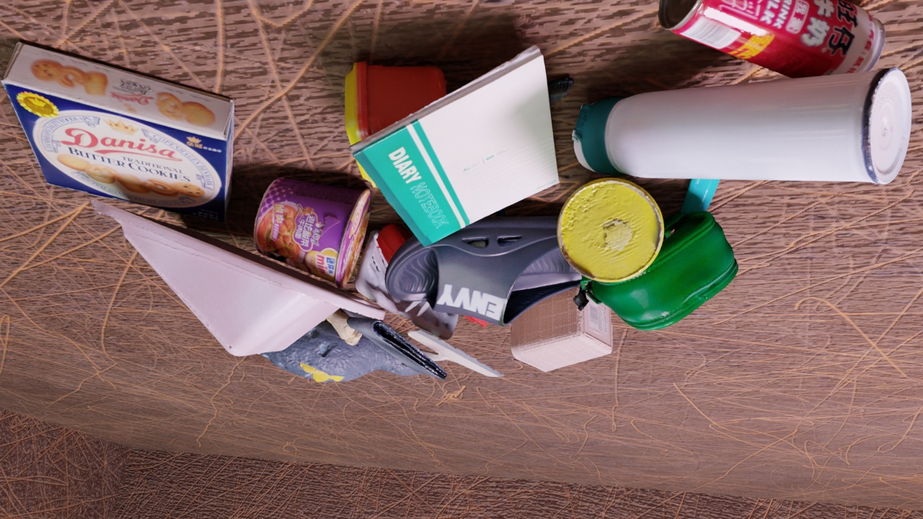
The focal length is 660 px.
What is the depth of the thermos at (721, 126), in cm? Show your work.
Edges: (575, 126), (911, 126)
True size across the line of sight ≈ 23.8 cm
Apparent size = 911 - 575 = 336 px
Distance from the camera = focal length * true size / apparent size = 660 * 23.8 / 336 = 46.8 cm
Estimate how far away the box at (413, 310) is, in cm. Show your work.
Edges: (360, 264), (457, 316)
True size across the line of sight ≈ 13.8 cm
Apparent size = sqrt((457 - 360)^2 + (316 - 264)^2) = 110 px
Distance from the camera = focal length * true size / apparent size = 660 * 13.8 / 110 = 82.8 cm
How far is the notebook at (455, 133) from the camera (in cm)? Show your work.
Edges: (359, 164), (544, 61)
True size across the line of sight ≈ 17.7 cm
Apparent size = sqrt((544 - 359)^2 + (164 - 61)^2) = 212 px
Distance from the camera = focal length * true size / apparent size = 660 * 17.7 / 212 = 55.1 cm
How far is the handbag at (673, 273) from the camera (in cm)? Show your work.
Edges: (590, 300), (711, 214)
True size across the line of sight ≈ 14.7 cm
Apparent size = sqrt((711 - 590)^2 + (300 - 214)^2) = 148 px
Distance from the camera = focal length * true size / apparent size = 660 * 14.7 / 148 = 65.6 cm
